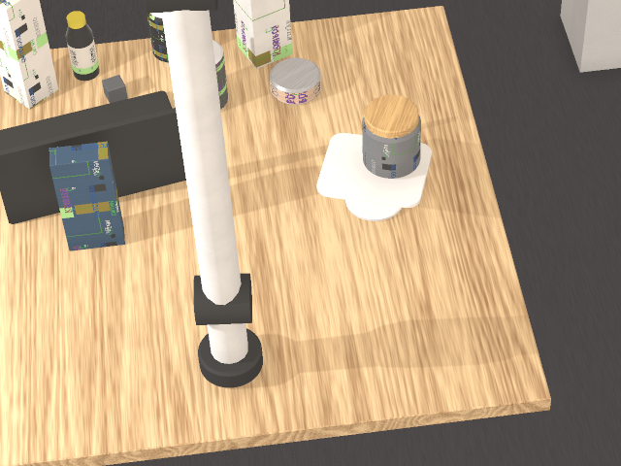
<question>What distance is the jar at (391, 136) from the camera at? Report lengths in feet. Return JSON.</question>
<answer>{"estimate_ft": 7.7}</answer>
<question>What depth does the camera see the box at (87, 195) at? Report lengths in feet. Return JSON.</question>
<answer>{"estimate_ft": 7.7}</answer>
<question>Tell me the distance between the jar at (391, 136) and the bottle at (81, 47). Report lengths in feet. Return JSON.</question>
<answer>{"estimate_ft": 2.0}</answer>
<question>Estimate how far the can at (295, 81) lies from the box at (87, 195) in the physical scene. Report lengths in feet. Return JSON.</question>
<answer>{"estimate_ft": 1.5}</answer>
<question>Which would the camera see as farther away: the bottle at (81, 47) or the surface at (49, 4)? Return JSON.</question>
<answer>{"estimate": "surface at (49, 4)"}</answer>
